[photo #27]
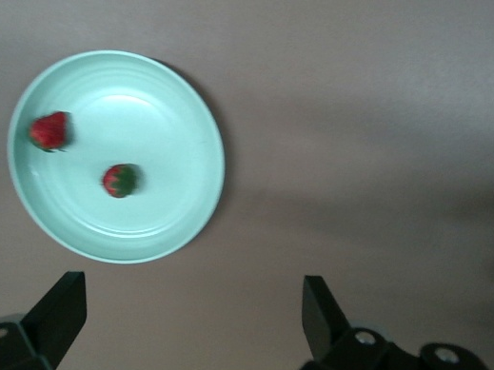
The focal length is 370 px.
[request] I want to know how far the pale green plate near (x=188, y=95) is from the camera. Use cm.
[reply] 32.1
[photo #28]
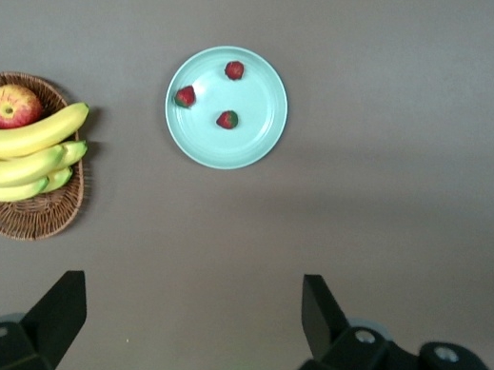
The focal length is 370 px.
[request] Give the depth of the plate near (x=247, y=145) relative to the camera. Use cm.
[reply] 63.0
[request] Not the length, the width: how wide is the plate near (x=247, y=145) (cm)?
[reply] 20.0
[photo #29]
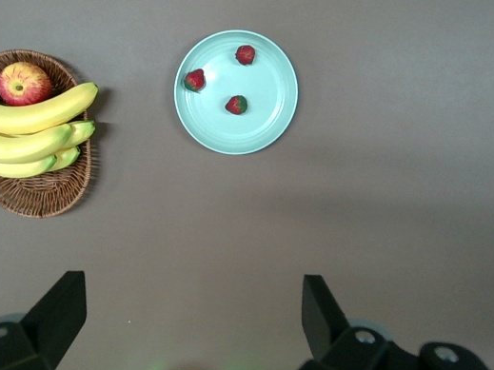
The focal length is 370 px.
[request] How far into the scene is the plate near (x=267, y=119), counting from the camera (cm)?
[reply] 61.9
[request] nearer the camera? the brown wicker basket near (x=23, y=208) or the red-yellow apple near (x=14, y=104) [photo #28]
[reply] red-yellow apple
